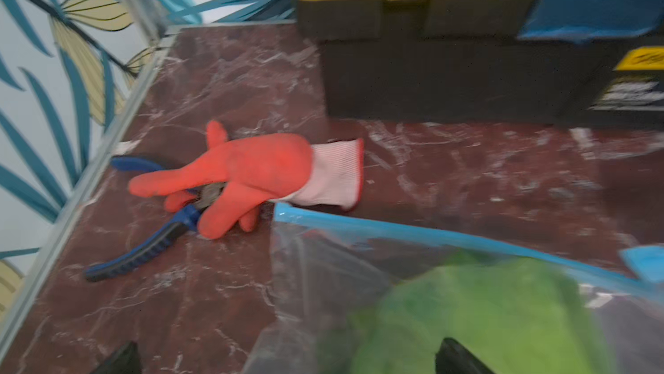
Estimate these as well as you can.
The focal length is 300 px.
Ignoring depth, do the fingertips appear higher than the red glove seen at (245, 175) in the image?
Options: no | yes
no

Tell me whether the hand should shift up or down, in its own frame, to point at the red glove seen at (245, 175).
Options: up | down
down

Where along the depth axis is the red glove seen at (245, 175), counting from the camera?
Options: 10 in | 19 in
10 in

